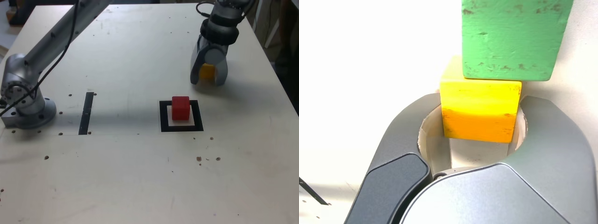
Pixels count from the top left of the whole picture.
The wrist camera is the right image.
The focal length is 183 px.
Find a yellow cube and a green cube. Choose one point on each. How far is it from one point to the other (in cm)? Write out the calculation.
Yellow cube: at (478, 112), depth ~ 9.5 cm
Green cube: at (511, 40), depth ~ 7.6 cm
Difference across the image ~ 3.2 cm
Depth difference = 9.5 - 7.6 = 1.9 cm
Distance = sqrt(difference across the image**2 + depth difference**2) = sqrt(3.2**2 + 1.9**2) = 3.7 cm
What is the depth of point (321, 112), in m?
0.191
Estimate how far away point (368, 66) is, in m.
0.145
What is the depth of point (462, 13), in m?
0.074
